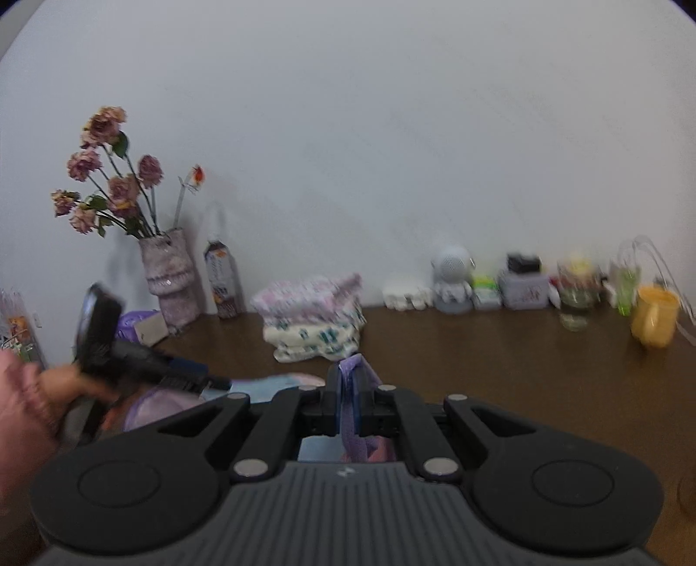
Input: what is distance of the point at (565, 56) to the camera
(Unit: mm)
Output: around 457 millimetres
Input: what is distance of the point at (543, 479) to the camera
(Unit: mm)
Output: around 46 millimetres
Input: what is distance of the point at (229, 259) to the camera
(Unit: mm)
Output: around 738 millimetres
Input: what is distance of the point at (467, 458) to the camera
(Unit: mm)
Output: around 68 millimetres
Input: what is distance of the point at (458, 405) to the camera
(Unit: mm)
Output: around 84 millimetres
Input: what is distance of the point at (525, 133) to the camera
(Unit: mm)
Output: around 556 millimetres
